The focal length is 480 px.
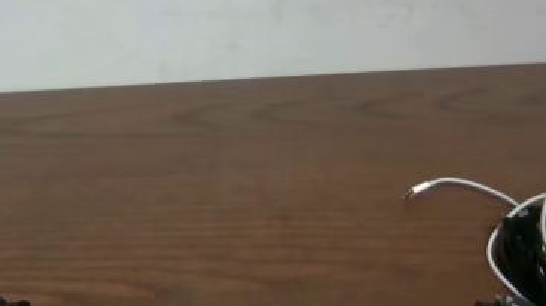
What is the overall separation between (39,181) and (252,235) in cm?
20.7

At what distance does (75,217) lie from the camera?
1.256ft

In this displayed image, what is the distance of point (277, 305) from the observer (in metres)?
0.308

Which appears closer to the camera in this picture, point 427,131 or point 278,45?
point 427,131

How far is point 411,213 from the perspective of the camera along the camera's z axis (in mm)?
387

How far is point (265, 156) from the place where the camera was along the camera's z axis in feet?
1.510

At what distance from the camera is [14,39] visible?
0.567m

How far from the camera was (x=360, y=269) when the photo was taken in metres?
0.335

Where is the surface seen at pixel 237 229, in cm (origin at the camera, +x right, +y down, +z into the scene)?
(-2.8, 5.9, 37.2)

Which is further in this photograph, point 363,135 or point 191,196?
point 363,135

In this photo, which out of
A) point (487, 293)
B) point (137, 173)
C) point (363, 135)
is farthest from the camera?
point (363, 135)

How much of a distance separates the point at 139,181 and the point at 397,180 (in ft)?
0.746

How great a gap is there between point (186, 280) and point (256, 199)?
0.330 feet

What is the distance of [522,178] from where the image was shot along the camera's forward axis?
42.7 cm

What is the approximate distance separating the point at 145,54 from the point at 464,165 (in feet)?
1.275

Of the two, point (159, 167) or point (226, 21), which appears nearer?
point (159, 167)

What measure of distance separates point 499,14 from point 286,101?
30.0 cm

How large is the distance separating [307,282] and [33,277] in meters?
0.189

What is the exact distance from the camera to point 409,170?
17.28 inches

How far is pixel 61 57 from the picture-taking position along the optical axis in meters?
0.584

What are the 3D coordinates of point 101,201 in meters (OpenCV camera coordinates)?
(-0.145, 0.041, 0.402)

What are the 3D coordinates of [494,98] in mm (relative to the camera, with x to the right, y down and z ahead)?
(252, -62, 559)

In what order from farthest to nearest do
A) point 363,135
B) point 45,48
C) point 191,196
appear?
point 45,48
point 363,135
point 191,196
